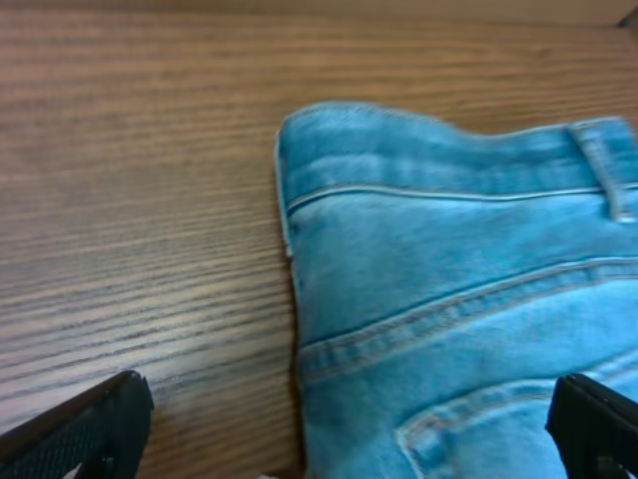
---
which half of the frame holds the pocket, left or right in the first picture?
Right
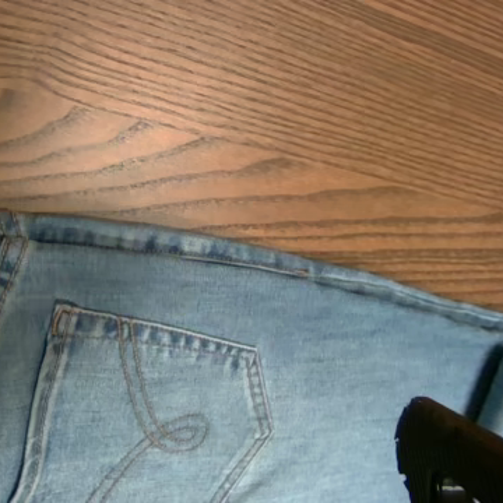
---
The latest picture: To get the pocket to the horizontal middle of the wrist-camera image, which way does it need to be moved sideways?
Right
